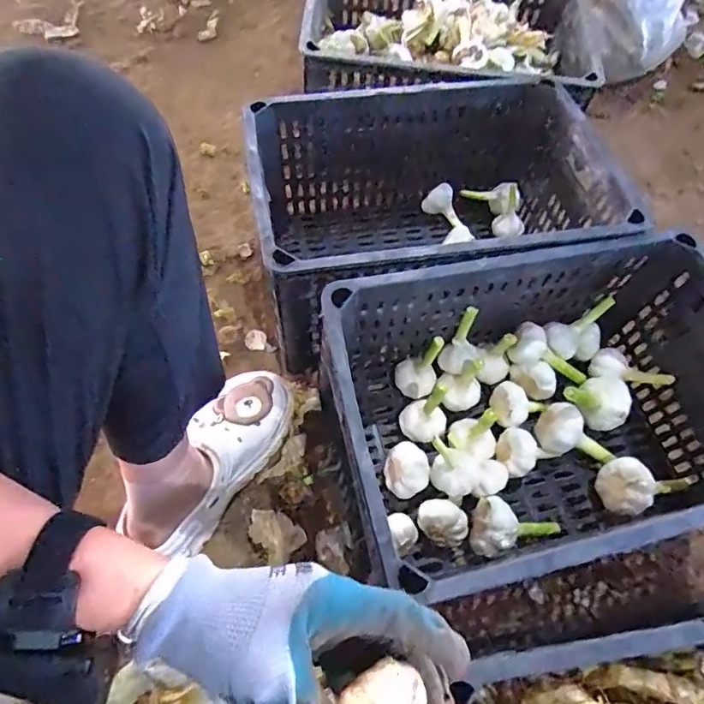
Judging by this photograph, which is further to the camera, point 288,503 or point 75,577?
point 288,503

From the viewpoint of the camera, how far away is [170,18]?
3.445ft

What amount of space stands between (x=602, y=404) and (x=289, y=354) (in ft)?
1.334

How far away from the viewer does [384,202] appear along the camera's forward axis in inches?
32.74

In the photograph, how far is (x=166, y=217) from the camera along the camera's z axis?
11.93 inches

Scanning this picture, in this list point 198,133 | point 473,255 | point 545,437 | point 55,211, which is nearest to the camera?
point 55,211

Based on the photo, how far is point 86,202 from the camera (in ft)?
0.930

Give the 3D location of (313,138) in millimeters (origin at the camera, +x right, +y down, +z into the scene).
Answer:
(-57, -312, 729)

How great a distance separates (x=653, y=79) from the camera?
3.608 ft

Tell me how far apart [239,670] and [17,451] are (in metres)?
0.199

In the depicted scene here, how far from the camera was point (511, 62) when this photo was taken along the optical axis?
79.8cm

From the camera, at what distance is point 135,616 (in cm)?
25.0

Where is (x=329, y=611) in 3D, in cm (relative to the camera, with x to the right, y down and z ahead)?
(-1.2, 13.7, 26.3)

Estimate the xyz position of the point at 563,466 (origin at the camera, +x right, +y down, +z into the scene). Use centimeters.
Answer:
(27.1, 14.6, 64.0)

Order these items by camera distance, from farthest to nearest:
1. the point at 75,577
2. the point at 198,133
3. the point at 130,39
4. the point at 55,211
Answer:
the point at 130,39, the point at 198,133, the point at 55,211, the point at 75,577

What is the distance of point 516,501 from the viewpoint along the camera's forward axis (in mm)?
615

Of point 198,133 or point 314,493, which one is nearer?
point 314,493

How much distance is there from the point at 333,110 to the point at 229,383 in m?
0.408

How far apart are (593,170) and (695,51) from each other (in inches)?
30.69

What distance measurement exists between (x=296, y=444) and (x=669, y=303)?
509 millimetres

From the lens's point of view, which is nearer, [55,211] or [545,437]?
[55,211]

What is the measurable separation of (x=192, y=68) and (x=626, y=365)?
97.4 cm

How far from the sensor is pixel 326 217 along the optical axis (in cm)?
83.2
